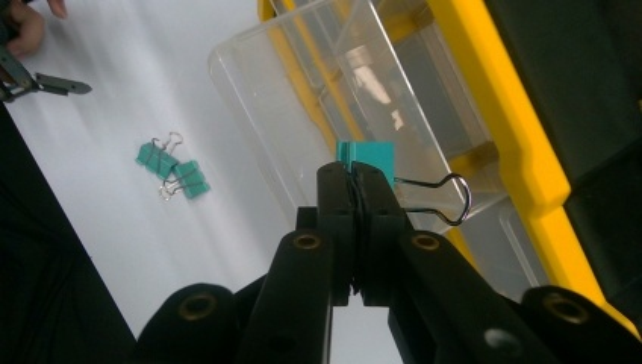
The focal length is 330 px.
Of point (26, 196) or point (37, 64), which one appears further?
point (26, 196)

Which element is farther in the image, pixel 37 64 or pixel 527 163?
pixel 37 64

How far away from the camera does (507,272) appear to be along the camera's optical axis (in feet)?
0.668

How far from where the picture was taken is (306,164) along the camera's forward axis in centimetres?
43.8

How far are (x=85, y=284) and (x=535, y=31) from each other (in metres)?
0.589

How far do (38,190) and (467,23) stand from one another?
0.558m

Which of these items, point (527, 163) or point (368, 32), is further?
point (368, 32)

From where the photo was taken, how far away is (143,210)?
1.315ft

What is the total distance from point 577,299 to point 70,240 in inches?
23.23

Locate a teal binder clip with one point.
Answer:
(367, 160)

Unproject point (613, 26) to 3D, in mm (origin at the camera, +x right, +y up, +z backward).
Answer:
(130, 69, -145)

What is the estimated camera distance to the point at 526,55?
135 millimetres

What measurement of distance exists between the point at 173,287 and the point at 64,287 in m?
0.201

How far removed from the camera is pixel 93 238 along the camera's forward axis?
0.390 meters

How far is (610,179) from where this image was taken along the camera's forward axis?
5.88 inches

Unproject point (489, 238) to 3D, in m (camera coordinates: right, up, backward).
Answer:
(0.106, -0.036, -0.205)

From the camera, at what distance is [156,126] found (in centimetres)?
40.5

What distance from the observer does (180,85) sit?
410mm
